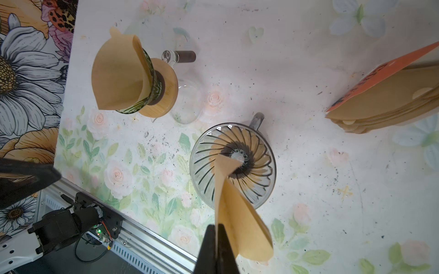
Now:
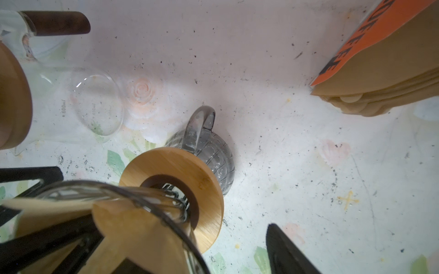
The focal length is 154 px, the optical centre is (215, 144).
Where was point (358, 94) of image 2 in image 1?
[353, 120]
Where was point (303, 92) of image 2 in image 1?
[320, 115]
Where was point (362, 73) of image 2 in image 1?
[354, 108]
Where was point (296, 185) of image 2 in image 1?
[309, 176]
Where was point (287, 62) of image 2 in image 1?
[312, 96]
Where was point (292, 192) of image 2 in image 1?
[305, 181]
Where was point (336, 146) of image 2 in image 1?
[339, 153]
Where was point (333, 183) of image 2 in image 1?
[335, 179]
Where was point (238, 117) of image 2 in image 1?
[275, 125]
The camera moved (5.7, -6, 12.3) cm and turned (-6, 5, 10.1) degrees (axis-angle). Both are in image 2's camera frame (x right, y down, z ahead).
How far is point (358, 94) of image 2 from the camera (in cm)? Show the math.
Match in image 1: (353, 120)
Lens distortion: small
Without the rotation = (353, 120) rotated by (6, -5, -10.1) degrees = (327, 84)
Parallax in x = 327 - 358 = -31 px
Pixels from centre = 327 - 215 = 112 px
Depth = (focal length * move right - pixels from centre * move ahead) / parallax = (154 * 5.7 - 112 * 12.3) / (-31) = (877.8 - 1377.6) / (-31) = -499.8 / (-31) = 16.1 cm
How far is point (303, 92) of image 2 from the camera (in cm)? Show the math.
Match in image 1: (320, 115)
Lens distortion: small
Without the rotation = (320, 115) rotated by (6, -5, -10.1) degrees = (296, 83)
Parallax in y = 83 - 92 = -9 px, too small to triangulate
Estimated depth ≈ 19.7 cm
